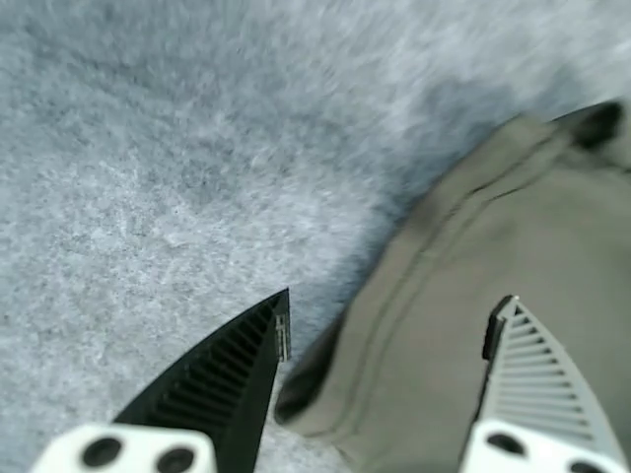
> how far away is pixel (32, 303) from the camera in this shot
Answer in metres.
The camera is 0.146 m from pixel (32, 303).
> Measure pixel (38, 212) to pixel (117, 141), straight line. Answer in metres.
My estimate is 0.034 m.
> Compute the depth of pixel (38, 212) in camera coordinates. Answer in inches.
Roughly 5.5 in from the viewpoint.
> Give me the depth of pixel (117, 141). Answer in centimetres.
I'd estimate 13.5 cm.
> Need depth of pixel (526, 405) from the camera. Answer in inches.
3.2 in or so.
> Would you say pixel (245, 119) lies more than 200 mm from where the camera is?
Nope
